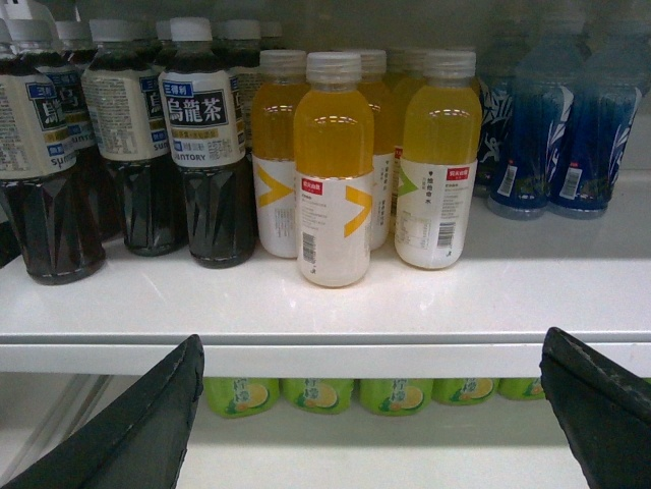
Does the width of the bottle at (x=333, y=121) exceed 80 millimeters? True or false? False.
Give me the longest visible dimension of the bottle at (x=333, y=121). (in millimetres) 183 millimeters.
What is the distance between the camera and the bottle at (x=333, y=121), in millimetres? 295 millimeters.
